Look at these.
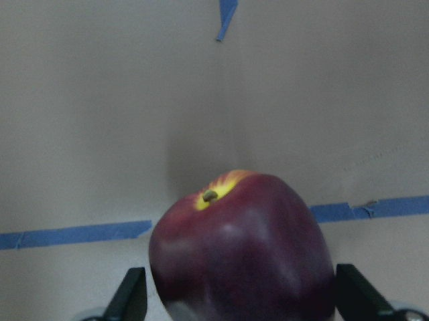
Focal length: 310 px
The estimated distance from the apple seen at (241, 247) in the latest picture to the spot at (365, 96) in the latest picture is 11 cm.
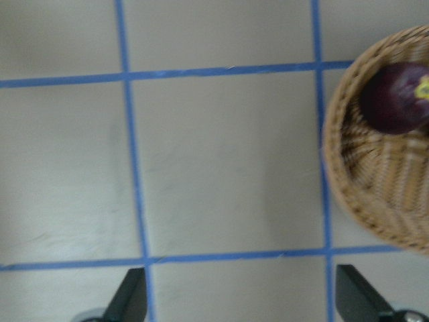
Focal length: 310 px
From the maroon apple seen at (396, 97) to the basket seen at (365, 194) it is 12 cm.
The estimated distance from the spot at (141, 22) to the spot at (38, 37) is 13 cm.
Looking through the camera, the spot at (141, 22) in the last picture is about 37 cm away.
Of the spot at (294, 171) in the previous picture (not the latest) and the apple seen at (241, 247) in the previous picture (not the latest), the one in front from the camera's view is the apple seen at (241, 247) in the previous picture (not the latest).
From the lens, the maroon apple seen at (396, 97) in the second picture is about 33 cm away.
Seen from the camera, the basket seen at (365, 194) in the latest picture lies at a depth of 38 cm.
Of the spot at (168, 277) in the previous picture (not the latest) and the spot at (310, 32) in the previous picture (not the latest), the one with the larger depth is the spot at (310, 32) in the previous picture (not the latest).
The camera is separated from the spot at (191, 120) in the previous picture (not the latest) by 17 cm.
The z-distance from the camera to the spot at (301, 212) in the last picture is 40 cm.
